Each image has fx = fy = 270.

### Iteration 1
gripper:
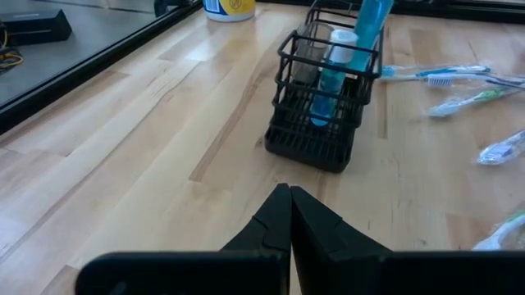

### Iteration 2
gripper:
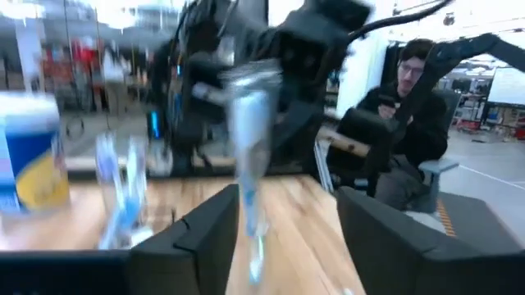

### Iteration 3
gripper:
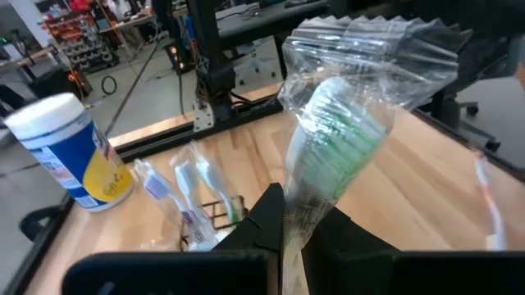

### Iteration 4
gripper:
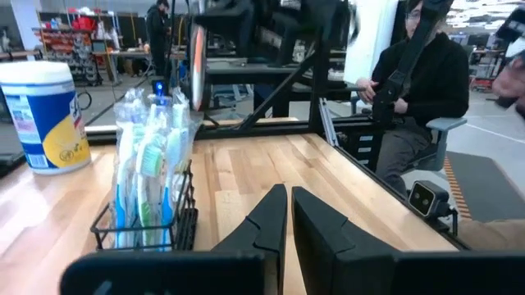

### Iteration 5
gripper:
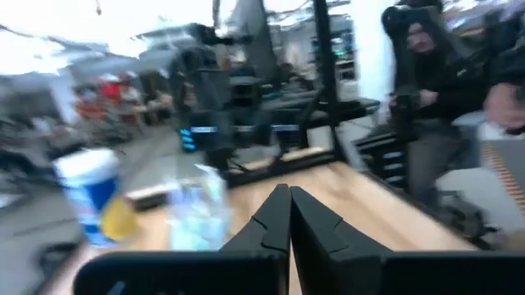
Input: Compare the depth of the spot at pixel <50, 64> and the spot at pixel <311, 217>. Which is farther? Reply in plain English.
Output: The spot at pixel <50, 64>, I'd say.
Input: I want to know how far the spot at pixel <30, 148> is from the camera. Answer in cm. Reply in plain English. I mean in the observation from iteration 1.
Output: Looks like 26.3 cm.
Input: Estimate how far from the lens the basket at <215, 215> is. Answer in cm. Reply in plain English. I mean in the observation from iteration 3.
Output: The camera is 42.5 cm from the basket at <215, 215>.
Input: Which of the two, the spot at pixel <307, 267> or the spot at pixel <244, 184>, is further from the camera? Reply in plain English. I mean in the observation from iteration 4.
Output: The spot at pixel <244, 184> is further.
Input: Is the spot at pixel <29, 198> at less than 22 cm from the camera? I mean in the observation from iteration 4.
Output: no
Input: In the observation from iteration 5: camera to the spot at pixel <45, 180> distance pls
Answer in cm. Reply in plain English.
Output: About 336.6 cm from the camera.
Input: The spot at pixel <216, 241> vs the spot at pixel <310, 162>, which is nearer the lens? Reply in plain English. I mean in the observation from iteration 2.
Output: Pretty sure it's the spot at pixel <216, 241>.
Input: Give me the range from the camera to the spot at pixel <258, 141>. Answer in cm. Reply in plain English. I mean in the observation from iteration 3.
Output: Estimated at 59.4 cm.
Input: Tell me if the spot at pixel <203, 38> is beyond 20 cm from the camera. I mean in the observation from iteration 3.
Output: yes
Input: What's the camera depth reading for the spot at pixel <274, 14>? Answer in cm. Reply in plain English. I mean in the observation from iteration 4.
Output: The depth is 31.8 cm.
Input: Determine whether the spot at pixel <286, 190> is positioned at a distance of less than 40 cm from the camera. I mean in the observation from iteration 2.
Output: no
